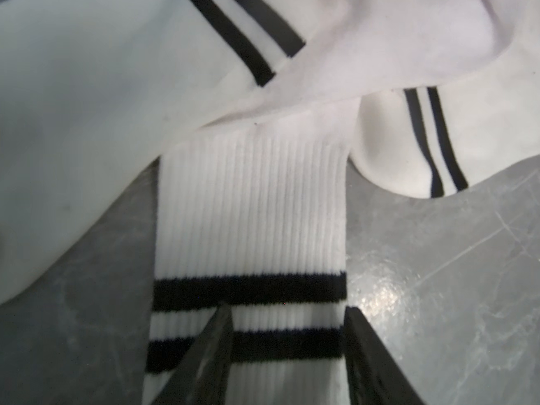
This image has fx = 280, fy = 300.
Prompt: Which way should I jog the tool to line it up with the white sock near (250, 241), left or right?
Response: That's left.

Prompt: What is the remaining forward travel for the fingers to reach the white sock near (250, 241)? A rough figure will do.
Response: Still 2 cm.

